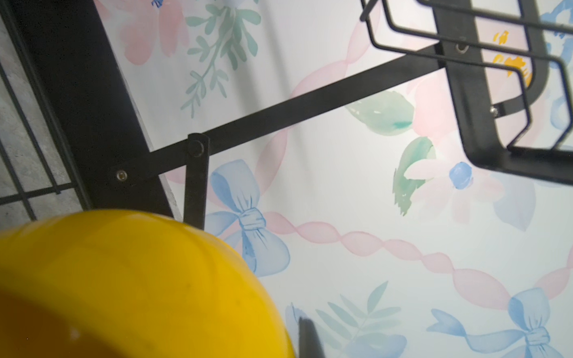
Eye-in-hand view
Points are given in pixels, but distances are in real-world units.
d(the spot at (542, 289), the spot at (403, 57)) - 39.7 cm
the spot at (374, 341) to the spot at (262, 275) dist - 17.7 cm
the spot at (374, 341) camera distance - 36.4 cm
